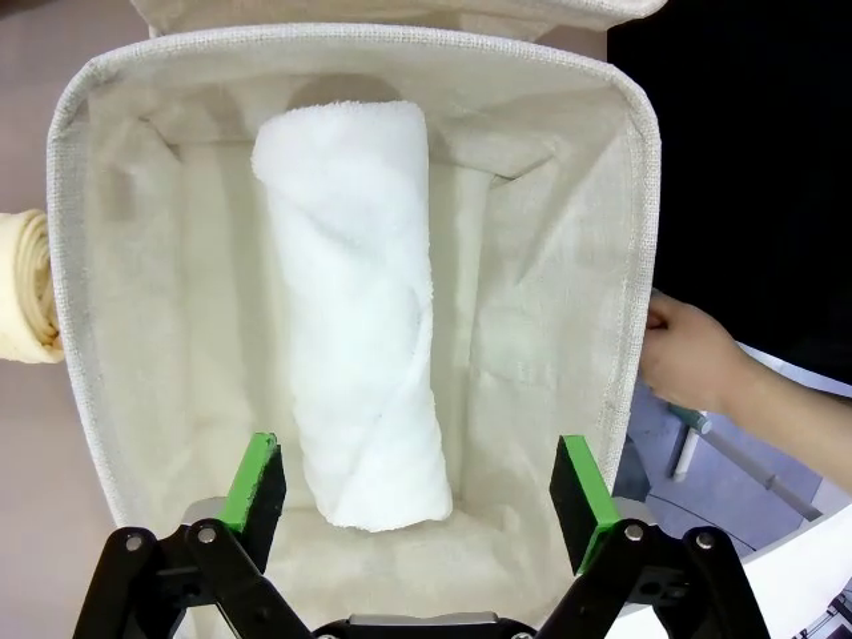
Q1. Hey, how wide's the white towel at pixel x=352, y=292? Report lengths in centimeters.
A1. 6.3 cm

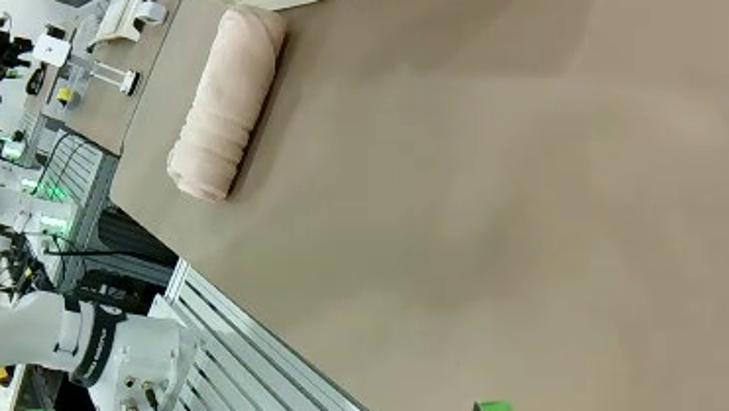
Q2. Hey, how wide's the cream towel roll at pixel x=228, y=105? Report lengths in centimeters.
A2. 7.3 cm

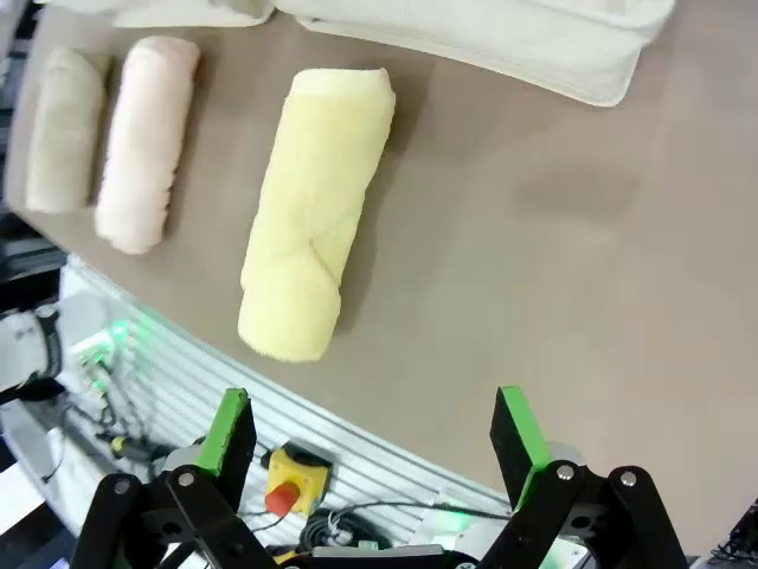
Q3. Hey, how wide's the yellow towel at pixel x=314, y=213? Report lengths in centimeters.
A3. 7.3 cm

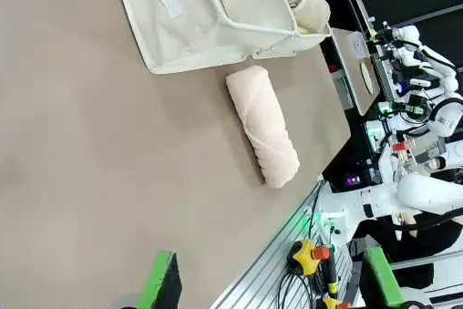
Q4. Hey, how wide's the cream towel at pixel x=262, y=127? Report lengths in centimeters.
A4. 7.0 cm

